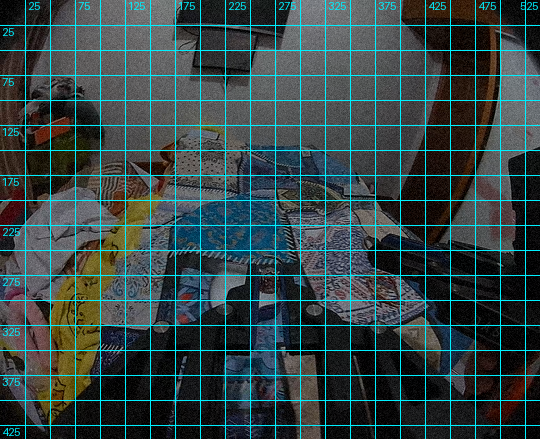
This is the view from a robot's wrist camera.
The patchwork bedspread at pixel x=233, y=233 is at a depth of 37.7 cm.
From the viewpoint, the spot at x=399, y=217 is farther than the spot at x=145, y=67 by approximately 108.2 cm.
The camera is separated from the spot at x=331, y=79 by 131.0 cm.
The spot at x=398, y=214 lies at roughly 206.0 cm from the camera.
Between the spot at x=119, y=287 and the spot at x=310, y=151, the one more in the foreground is the spot at x=119, y=287.
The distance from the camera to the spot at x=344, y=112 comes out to 150.2 cm.
